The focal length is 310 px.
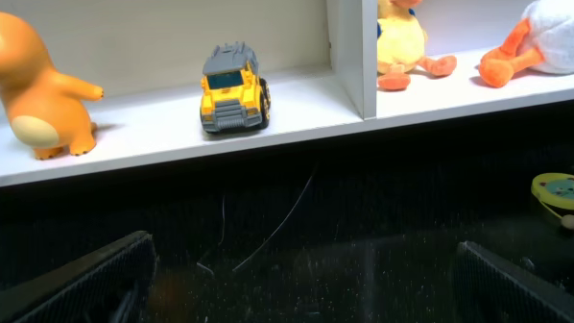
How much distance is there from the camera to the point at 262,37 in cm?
43.4

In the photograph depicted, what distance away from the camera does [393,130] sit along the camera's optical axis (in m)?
0.448

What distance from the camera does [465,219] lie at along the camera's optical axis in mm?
296

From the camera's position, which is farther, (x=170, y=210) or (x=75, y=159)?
(x=170, y=210)

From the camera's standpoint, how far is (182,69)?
0.454 m

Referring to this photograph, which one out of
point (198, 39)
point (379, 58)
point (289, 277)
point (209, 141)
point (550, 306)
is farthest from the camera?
point (198, 39)

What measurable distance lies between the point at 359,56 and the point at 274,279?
210mm

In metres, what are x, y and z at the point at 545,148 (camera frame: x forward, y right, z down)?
(0.362, 0.305, -0.015)

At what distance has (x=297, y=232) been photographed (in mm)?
315

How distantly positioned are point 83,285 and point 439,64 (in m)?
0.368

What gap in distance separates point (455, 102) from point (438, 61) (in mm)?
72

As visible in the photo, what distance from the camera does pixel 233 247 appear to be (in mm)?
309

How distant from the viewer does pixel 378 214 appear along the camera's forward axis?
12.53 inches

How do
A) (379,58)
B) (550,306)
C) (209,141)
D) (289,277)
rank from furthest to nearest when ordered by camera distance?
(379,58) > (209,141) > (289,277) > (550,306)

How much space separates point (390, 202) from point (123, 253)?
0.955 ft

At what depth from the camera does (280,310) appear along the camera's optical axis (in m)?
0.246

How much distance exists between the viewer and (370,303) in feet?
0.790

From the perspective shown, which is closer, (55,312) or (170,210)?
(55,312)

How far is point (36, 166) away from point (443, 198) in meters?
0.421

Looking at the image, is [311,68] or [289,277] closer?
[289,277]

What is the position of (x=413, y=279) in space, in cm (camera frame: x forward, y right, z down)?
(25.3, 10.3, 9.6)

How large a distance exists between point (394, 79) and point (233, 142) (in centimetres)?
18.3

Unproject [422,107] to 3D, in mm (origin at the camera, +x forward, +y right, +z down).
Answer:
(299, 131, -52)
